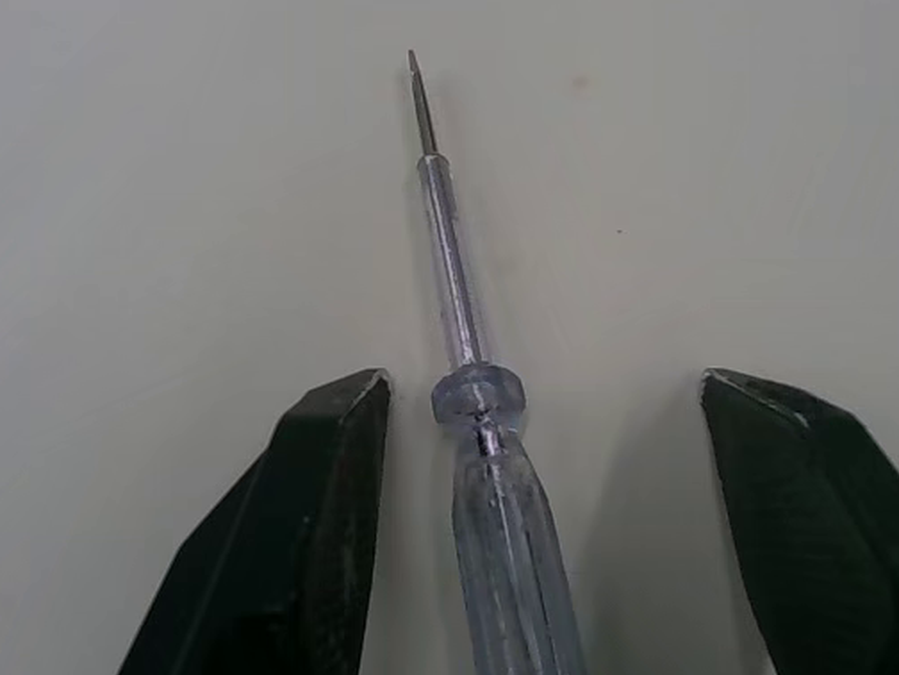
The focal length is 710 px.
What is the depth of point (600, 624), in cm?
8.9
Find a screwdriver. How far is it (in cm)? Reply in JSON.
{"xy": [516, 591], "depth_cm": 8.6}
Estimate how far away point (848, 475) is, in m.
0.07
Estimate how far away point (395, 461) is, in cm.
10.0
